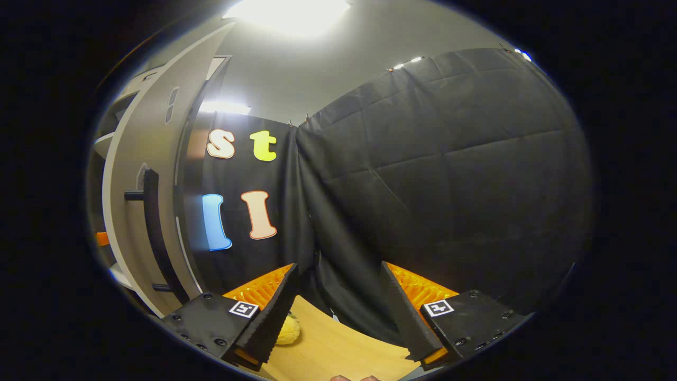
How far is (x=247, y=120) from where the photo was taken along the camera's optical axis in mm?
993

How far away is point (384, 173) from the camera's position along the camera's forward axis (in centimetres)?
71.9

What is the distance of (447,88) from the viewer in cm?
47.6

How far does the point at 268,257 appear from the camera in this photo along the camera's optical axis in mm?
843

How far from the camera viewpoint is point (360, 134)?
0.82m

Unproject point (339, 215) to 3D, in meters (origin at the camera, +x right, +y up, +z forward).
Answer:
(0.001, -0.131, 0.933)

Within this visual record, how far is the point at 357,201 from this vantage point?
0.82 m

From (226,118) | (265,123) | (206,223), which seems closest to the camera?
(206,223)

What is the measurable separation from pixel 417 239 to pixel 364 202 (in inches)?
12.45

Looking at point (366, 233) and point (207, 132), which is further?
point (366, 233)

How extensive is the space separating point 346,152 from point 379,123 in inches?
10.10

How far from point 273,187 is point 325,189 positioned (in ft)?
1.15

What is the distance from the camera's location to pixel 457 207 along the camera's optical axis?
19.52 inches

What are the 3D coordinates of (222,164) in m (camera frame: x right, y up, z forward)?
(-0.661, 0.192, 0.767)

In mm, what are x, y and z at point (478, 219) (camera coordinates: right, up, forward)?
(486, -99, 433)

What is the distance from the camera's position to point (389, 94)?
693 millimetres

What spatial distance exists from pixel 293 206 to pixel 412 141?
84.2 cm

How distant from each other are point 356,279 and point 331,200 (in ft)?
1.74

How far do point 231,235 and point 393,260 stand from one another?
2.631ft

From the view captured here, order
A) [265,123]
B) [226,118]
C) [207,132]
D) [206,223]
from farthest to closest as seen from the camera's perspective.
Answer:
[265,123] > [226,118] > [206,223] > [207,132]

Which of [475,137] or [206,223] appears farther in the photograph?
[206,223]

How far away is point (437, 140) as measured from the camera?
54.5cm
